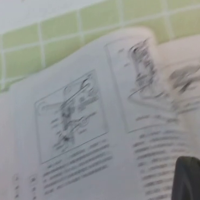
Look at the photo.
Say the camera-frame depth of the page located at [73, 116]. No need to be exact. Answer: approx. 13 inches
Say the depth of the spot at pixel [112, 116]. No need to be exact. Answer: approx. 12 inches
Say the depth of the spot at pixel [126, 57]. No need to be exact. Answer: approx. 13 inches
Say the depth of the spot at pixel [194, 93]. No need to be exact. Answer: approx. 14 inches
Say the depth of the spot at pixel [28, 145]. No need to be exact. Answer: approx. 13 inches
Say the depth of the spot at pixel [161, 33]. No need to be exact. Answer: approx. 16 inches
